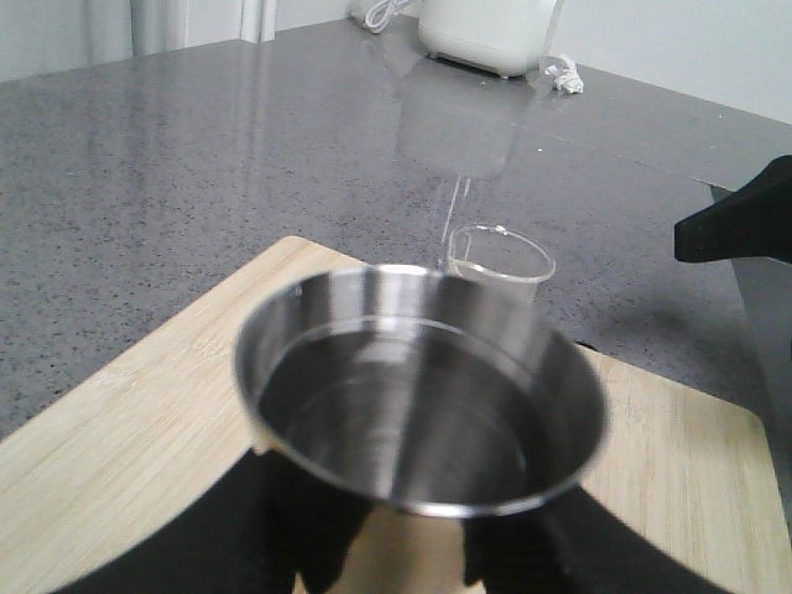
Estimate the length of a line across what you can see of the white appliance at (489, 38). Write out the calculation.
True size ~ 20.8 cm
Edges: (421, 38), (551, 38)
Size in pixels = 551 - 421 = 130 px
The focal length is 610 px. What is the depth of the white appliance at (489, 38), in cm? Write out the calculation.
Distance from the camera = focal length * true size / size in pixels = 610 * 20.8 / 130 = 97.6 cm
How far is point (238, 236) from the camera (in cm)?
39.0
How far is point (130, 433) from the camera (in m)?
0.221
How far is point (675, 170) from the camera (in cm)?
74.2
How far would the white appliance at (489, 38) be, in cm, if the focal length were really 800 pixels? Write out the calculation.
Distance from the camera = focal length * true size / size in pixels = 800 * 20.8 / 130 = 128.0 cm
